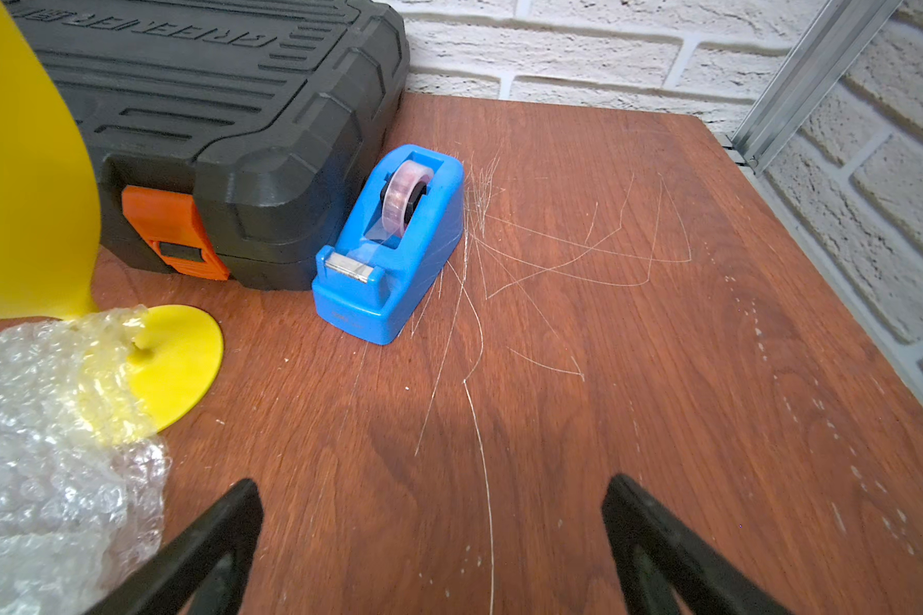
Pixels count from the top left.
Question: How far forward of the tool tip is the bubble wrap at (63,464), along the tool axis? Give it in cm.
Answer: 4

Question: Tell me which way, left or right, the TCP should go for the bubble wrap at (63,464).
Answer: left

